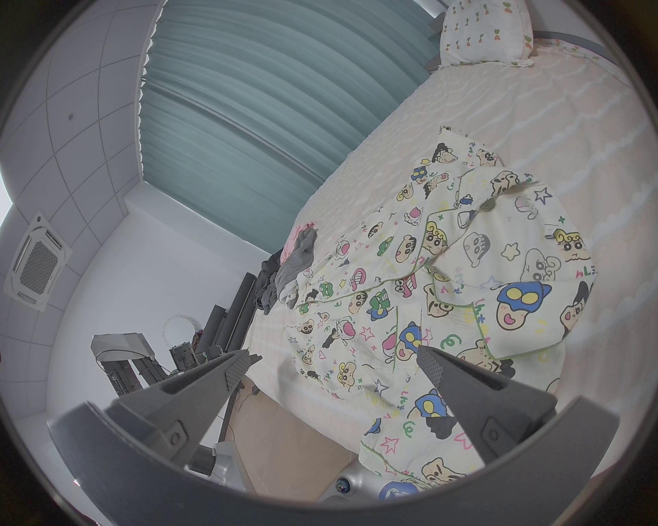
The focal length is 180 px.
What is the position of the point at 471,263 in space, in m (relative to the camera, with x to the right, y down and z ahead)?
(0.174, 0.000, 0.182)

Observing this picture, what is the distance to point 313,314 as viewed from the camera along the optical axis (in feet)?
1.515

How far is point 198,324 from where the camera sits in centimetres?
211.8

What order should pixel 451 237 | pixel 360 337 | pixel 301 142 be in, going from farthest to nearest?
pixel 301 142 → pixel 360 337 → pixel 451 237

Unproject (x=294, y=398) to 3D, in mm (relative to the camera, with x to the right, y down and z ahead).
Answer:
(-78, 308, 342)

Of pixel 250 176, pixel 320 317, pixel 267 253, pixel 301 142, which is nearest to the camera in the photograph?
pixel 320 317

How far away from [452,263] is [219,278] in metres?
2.878

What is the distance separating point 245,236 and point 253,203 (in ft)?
2.530

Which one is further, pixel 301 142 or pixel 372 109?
pixel 301 142

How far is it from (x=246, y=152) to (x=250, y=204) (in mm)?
726

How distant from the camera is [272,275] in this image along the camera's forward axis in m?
0.922

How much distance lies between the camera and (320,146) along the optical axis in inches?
55.77

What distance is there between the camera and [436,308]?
18.7cm

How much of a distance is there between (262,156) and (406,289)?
1891 millimetres

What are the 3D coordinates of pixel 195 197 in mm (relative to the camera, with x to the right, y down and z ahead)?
(-1927, -955, 2101)

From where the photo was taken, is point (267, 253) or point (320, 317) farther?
point (267, 253)

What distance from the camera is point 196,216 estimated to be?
7.755 feet

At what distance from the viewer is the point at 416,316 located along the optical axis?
0.713 ft

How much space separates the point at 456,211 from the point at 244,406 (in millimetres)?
2491

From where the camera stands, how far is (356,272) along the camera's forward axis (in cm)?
37.6

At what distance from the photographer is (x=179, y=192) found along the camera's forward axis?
6.709ft

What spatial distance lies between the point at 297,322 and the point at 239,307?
2.189m

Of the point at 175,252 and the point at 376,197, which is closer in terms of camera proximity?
the point at 376,197
